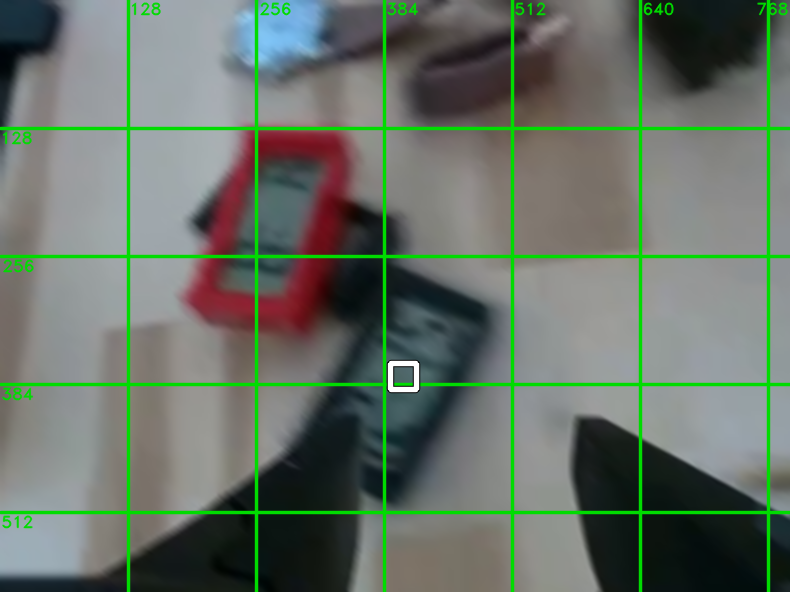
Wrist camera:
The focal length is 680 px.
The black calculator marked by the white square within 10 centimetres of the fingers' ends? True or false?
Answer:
True.
